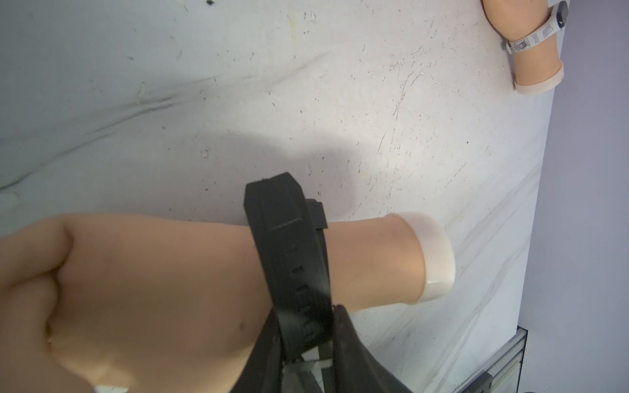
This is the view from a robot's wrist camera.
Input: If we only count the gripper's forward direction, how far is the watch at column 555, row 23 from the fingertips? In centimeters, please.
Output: 24.7 centimeters
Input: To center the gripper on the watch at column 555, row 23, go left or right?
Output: right
